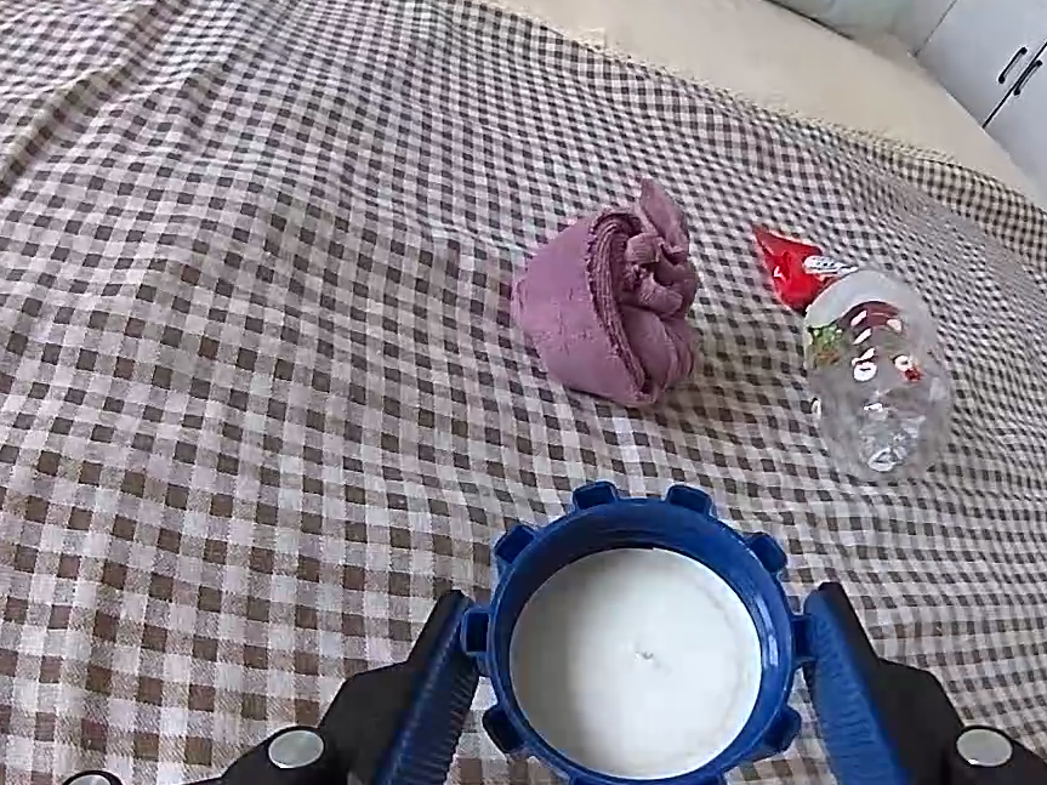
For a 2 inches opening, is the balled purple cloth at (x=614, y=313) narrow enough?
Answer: No.
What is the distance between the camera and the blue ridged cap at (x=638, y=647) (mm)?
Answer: About 119 millimetres.
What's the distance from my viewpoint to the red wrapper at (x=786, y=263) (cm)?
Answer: About 40.8 centimetres.
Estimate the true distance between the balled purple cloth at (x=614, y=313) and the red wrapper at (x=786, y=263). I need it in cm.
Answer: About 17.9 centimetres.
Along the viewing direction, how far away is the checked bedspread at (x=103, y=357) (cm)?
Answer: About 17.6 centimetres.
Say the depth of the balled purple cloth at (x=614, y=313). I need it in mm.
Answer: About 263 millimetres.
